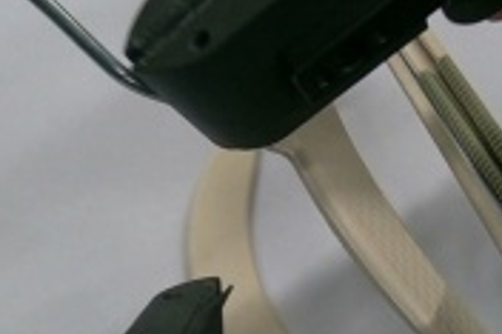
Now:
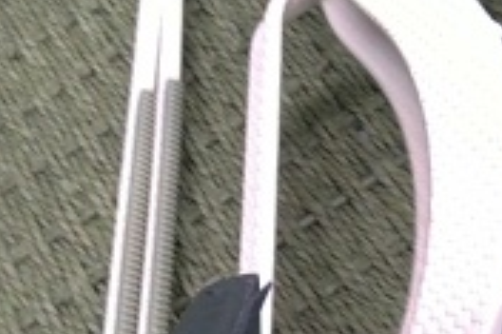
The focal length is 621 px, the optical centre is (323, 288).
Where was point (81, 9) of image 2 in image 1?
out of view
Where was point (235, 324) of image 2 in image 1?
on the gripper
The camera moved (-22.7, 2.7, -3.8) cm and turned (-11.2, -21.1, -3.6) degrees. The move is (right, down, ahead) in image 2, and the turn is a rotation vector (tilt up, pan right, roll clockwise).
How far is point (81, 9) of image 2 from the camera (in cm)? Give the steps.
Match in image 1: out of view, so can't triangulate
Depth by eye ≈ 24.1 cm
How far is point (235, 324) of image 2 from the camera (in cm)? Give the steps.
Match in image 1: it moves with the camera, so can't triangulate
Depth by eye ≈ 8.7 cm
